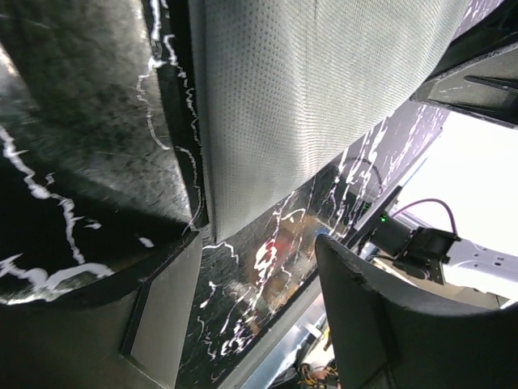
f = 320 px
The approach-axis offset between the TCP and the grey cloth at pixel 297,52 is 0.03m.
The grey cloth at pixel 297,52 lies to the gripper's right.
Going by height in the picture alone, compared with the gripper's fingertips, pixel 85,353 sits lower.
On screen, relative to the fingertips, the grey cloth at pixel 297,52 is higher.
